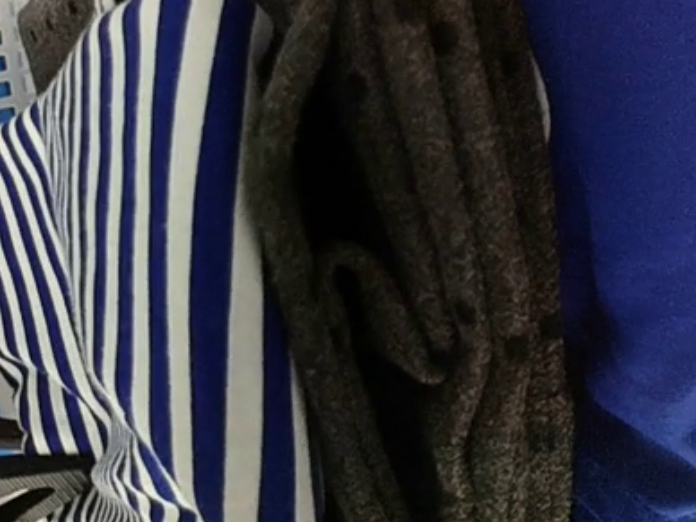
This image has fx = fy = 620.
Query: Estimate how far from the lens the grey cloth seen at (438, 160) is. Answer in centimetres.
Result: around 7.5cm
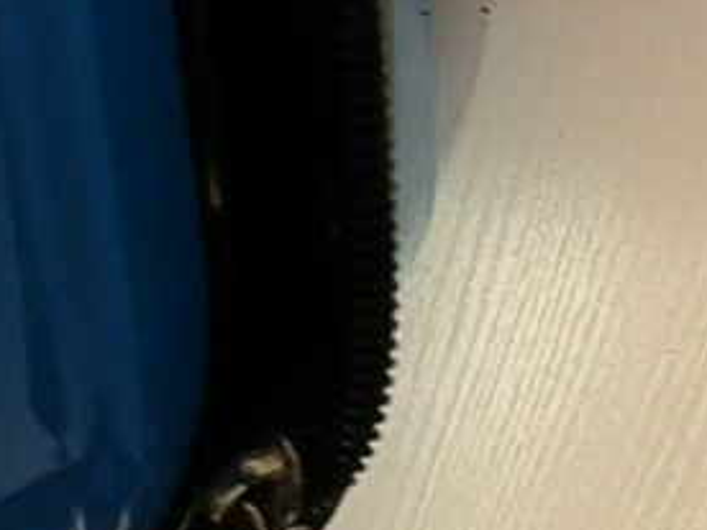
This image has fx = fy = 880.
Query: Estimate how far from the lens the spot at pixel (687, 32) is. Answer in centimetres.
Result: around 17.4cm
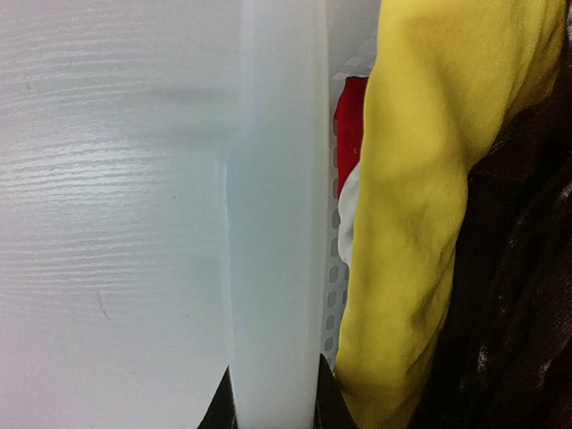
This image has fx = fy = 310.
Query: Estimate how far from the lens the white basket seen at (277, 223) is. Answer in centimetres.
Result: around 5.7cm
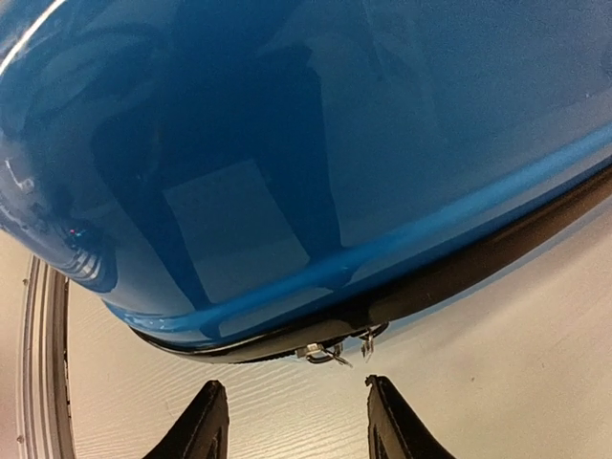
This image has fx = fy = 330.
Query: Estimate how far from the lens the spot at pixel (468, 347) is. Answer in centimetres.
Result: around 17.8cm
